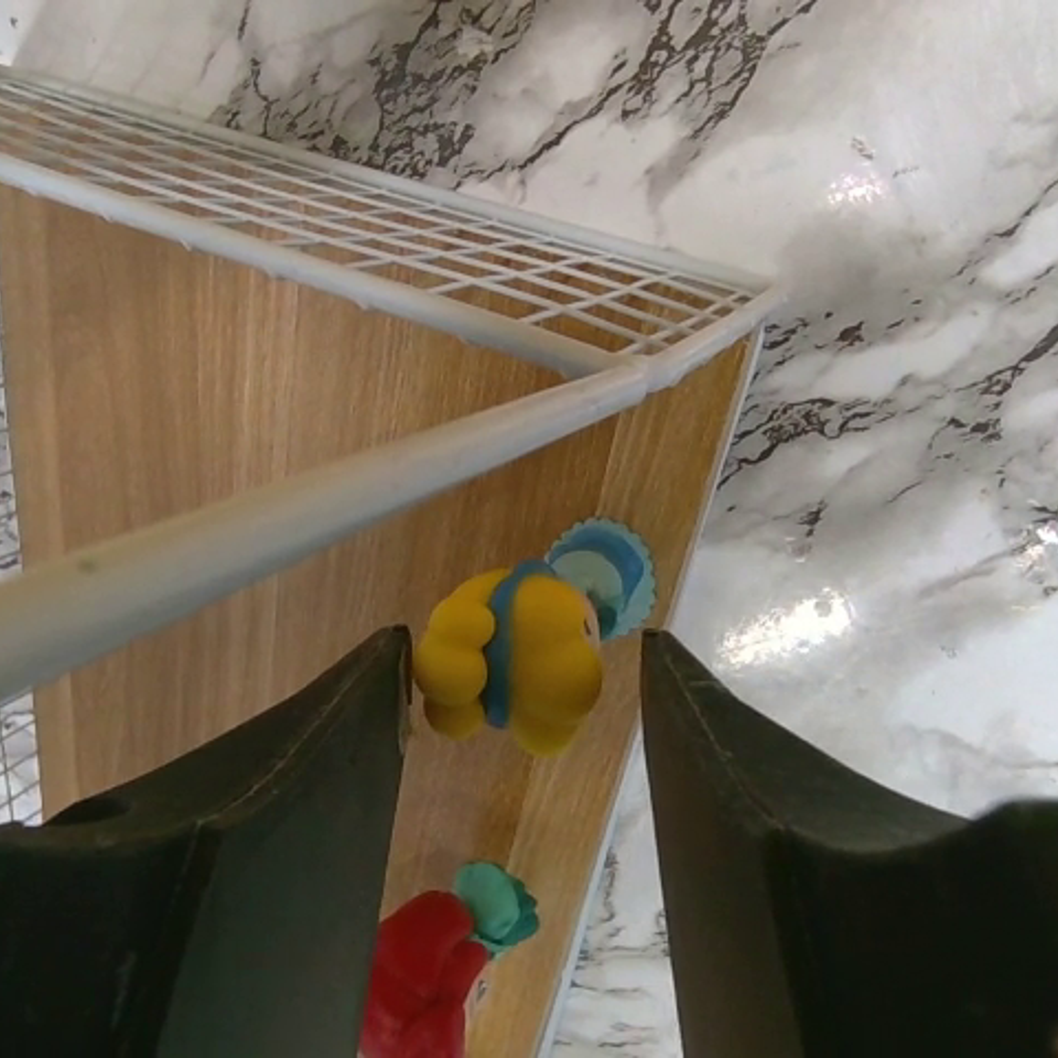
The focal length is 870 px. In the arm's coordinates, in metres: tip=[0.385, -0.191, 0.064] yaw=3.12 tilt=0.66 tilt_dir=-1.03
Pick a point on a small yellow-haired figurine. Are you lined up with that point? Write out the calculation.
Small yellow-haired figurine: pixel (505, 651)
Spot straight below the gripper: (522, 648)
Offset right in the image ≈ 0.002 m
Offset up in the image ≈ 0.005 m
Image right, in the arm's axes = (cos(yaw), sin(yaw)) = (cos(3.12), sin(3.12)) = (-1.000, 0.022)
Image up, in the arm's axes = (-sin(yaw), cos(yaw)) = (-0.022, -1.000)
Move = offset right × image right + offset up × image up = 0.002 × (-1.000, 0.022) + 0.005 × (-0.022, -1.000) = (-0.002, -0.005) m
New position = tip + move = (0.385, -0.191) + (-0.002, -0.005) = (0.383, -0.196) m
Distance to move = √((-0.002)² + (-0.005)²) = 0.005 m
Lined up (within 0.02 m)? 0.005 < 0.02, so yes
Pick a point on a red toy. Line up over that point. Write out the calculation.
Red toy: pixel (428, 964)
Spot straight below the gripper: (522, 648)
Offset right in the image ≈ -0.024 m
Offset up in the image ≈ -0.081 m
Image right, in the arm's axes = (cos(yaw), sin(yaw)) = (cos(3.12), sin(3.12)) = (-1.000, 0.022)
Image up, in the arm's axes = (-sin(yaw), cos(yaw)) = (-0.022, -1.000)
Move = offset right × image right + offset up × image up = -0.024 × (-1.000, 0.022) + (-0.081) × (-0.022, -1.000) = (0.026, 0.080) m
New position = tip + move = (0.385, -0.191) + (0.026, 0.080) = (0.411, -0.111) m
Distance to move = √(0.026² + 0.080²) = 0.084 m
Lined up already (within 0.02 m)? 0.084 ≥ 0.02, so no
